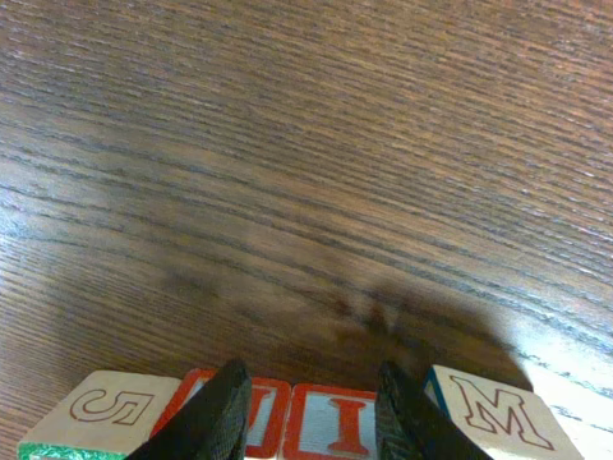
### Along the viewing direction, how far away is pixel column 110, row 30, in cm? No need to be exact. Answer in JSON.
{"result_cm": 10}

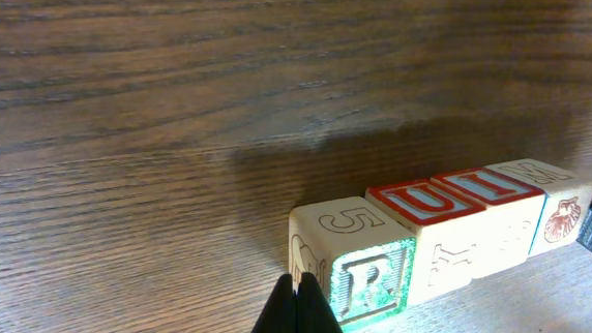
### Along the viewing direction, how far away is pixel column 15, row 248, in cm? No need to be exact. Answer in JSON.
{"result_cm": 9}

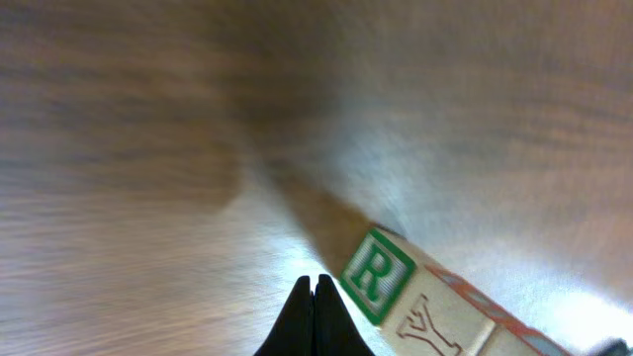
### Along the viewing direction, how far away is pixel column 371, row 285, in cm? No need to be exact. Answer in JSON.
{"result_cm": 12}

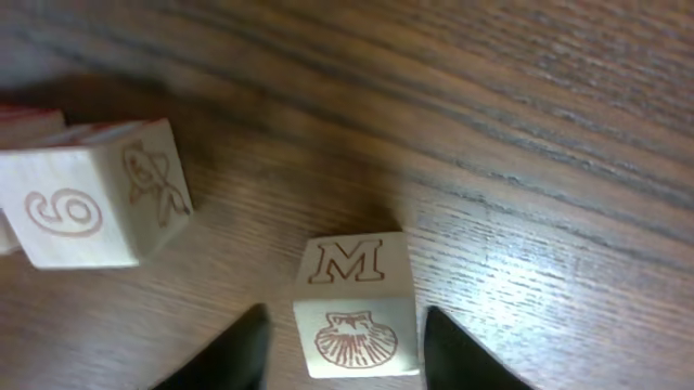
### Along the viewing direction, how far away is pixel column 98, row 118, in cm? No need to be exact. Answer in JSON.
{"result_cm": 10}

